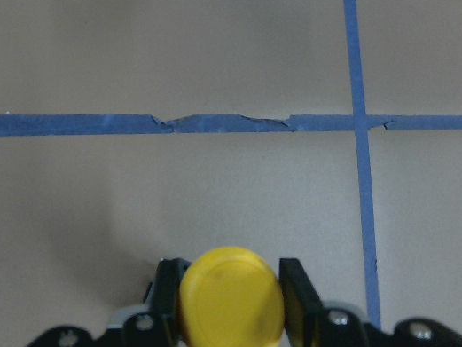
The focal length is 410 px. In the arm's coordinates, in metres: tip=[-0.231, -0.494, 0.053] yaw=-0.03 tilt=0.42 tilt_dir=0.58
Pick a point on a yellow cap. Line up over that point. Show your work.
Yellow cap: at (230, 288)
Going straight down, the gripper lands at: (228, 287)
Error right in the image ≈ -0.008 m
Error up in the image ≈ 0.005 m
Image right, in the arm's axes = (cos(yaw), sin(yaw)) = (cos(-0.03), sin(-0.03)) = (1.000, -0.030)
Image up, in the arm's axes = (-sin(yaw), cos(yaw)) = (0.030, 1.000)
Move = error right × image right + error up × image up = -0.008 × (1.000, -0.030) + 0.005 × (0.030, 1.000) = (-0.008, 0.005) m
New position = tip + move = (-0.231, -0.494) + (-0.008, 0.005) = (-0.239, -0.489) m
Length of the move = √((-0.008)² + 0.005²) = 0.009 m
Already lined up (within 0.02 m)? 0.009 < 0.02, so yes
